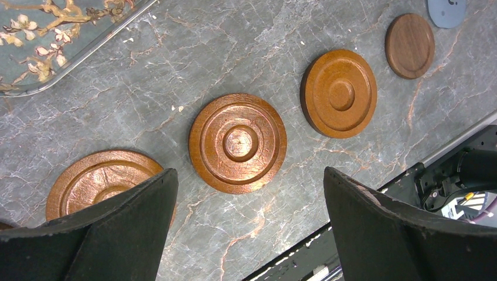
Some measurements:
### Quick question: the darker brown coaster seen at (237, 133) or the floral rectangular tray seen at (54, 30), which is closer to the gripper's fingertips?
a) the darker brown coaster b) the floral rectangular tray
a

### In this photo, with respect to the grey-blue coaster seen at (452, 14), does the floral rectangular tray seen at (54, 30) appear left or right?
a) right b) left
b

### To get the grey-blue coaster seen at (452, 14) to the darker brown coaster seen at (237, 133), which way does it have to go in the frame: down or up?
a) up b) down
b

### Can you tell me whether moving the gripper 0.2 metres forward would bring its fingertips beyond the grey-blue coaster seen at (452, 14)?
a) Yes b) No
b

